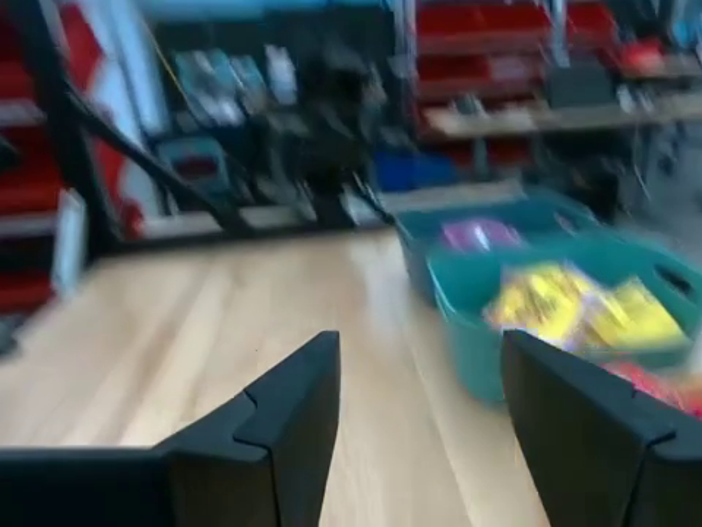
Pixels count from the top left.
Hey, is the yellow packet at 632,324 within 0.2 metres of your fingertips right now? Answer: No.
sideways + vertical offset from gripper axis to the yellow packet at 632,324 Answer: 0.191 metres right / 0.117 metres down.
